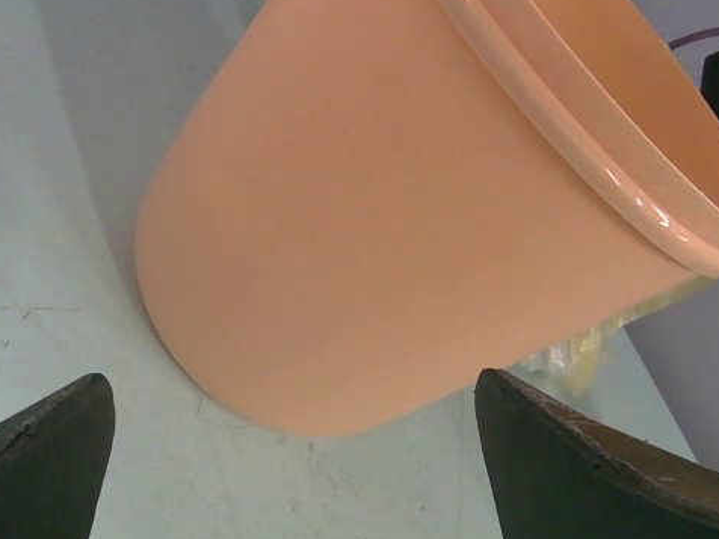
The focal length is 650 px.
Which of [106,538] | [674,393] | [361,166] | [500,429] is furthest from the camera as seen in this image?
[674,393]

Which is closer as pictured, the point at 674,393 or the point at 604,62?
the point at 604,62

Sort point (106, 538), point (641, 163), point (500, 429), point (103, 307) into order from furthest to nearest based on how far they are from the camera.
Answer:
point (103, 307) → point (106, 538) → point (641, 163) → point (500, 429)

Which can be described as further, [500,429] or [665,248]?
[665,248]

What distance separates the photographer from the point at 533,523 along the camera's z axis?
0.11 metres

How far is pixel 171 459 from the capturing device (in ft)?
1.02

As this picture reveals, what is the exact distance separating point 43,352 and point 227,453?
0.354 feet

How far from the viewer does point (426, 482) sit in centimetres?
43.3

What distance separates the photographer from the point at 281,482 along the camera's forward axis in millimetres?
351

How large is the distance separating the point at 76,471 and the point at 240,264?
0.570ft

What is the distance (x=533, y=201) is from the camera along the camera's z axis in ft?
0.72

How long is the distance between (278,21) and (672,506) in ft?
0.78

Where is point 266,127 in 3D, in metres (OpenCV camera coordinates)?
(-0.038, -0.057, 0.262)

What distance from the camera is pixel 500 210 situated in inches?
8.93

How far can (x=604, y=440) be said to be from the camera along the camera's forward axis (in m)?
0.10

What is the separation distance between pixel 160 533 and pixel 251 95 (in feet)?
0.66

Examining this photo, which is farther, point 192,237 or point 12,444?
point 192,237

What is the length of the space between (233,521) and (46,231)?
0.18 metres

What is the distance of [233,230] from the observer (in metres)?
0.28

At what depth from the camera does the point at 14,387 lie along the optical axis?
0.903 ft

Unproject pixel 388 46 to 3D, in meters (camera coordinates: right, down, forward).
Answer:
(0.009, -0.075, 0.224)

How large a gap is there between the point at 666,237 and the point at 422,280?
8.3 centimetres

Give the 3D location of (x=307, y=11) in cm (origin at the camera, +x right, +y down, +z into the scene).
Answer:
(-2.0, -9.7, 24.9)
